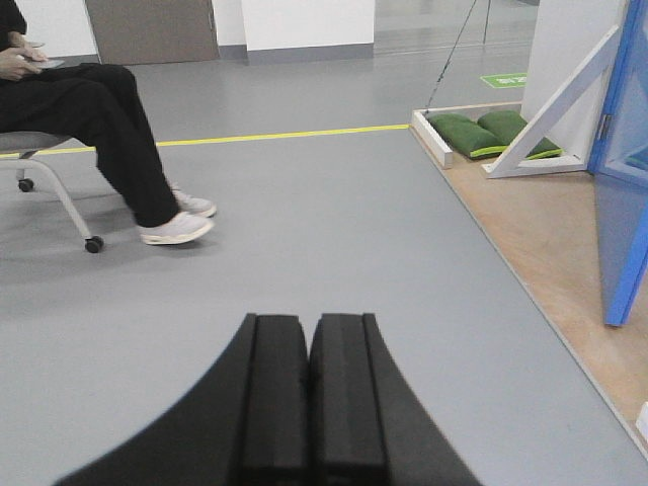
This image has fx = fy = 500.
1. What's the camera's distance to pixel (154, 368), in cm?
approximately 129.1 centimetres
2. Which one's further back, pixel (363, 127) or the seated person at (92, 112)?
pixel (363, 127)
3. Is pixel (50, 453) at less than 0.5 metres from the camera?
nope
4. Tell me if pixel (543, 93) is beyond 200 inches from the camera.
nope
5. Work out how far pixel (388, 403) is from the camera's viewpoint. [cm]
approximately 10.3 centimetres
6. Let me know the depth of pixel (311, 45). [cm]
approximately 378.9 centimetres
